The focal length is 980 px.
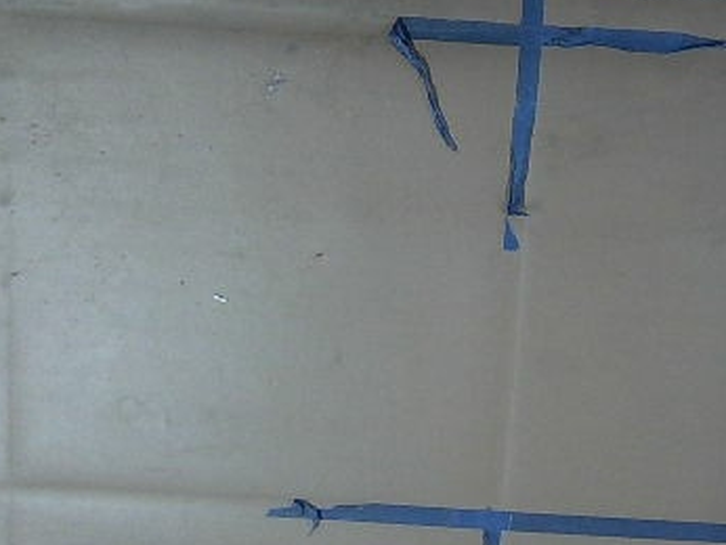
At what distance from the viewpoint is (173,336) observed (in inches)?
19.36

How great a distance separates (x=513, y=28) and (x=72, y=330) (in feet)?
0.849

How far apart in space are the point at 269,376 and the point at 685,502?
0.217m

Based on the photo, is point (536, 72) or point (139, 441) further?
point (139, 441)

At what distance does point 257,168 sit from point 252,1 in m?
0.078

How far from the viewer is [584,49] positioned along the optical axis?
0.448m

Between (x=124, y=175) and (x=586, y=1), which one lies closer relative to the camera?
(x=586, y=1)

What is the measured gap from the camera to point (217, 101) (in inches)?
18.49

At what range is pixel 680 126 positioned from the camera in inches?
17.68

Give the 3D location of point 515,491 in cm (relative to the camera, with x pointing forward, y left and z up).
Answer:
(48.8, -7.6, -11.0)

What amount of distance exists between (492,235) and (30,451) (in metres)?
0.254

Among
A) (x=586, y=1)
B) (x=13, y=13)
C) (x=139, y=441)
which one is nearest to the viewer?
(x=586, y=1)

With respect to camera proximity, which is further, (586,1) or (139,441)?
(139,441)

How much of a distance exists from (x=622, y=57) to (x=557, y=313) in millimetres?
126

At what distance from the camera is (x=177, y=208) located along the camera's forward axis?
18.92 inches

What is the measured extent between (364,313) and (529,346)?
0.272 ft

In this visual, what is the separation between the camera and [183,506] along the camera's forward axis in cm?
50.7

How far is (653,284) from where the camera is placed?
463 millimetres

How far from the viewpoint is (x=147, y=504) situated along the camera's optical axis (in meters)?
0.508

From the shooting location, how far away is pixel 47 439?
50.7 cm

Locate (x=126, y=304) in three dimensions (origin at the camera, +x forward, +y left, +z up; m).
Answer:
(0.491, 0.114, -0.016)

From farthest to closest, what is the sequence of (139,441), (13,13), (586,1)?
(139,441)
(13,13)
(586,1)

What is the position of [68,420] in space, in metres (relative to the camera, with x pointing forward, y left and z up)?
(0.505, 0.145, -0.073)
